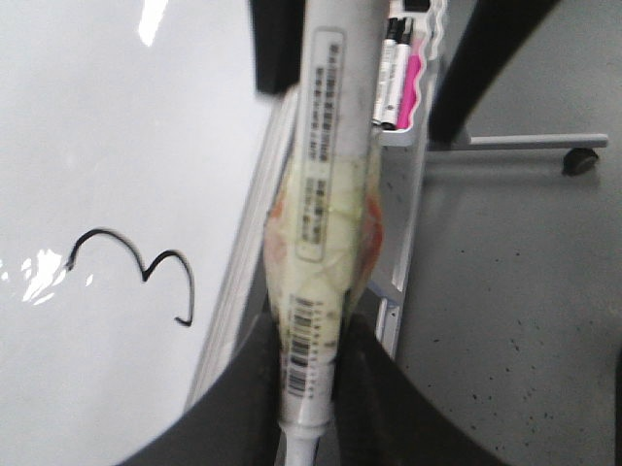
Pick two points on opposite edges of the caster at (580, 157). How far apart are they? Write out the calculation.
Actual span ≈ 5.7 cm
Opposite edges: (579, 173), (581, 147)
Apparent span = √((581 - 579)² + (173 - 147)²) = 26 px
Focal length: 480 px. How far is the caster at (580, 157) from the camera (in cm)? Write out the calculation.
Depth = focal length · actual span / apparent span = 480 · 5.7 / 26 = 105.2 cm
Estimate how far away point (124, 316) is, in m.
0.266
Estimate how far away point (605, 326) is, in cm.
93.1
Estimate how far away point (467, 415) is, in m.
0.958
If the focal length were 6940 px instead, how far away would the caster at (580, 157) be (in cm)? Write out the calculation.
Depth = focal length · actual span / apparent span = 6940 · 5.7 / 26 = 1521.5 cm
